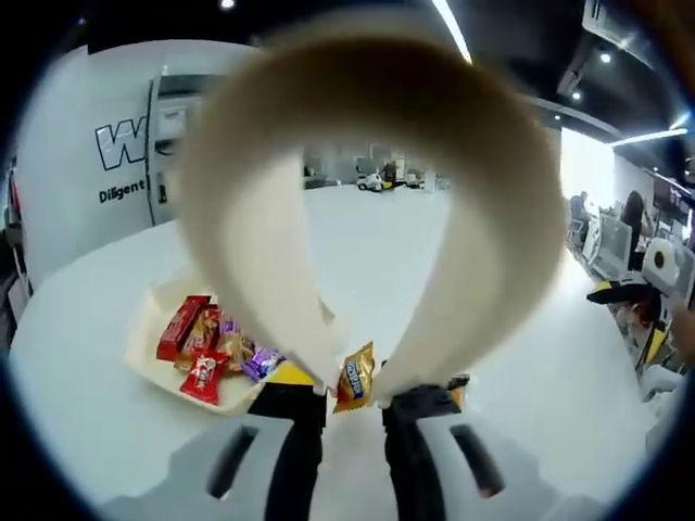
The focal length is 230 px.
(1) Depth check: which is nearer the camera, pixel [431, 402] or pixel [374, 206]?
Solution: Pixel [431, 402]
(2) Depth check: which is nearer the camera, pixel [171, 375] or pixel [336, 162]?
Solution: Pixel [171, 375]
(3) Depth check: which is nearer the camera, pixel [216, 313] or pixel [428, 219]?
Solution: Pixel [216, 313]
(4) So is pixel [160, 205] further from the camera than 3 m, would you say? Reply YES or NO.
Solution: NO
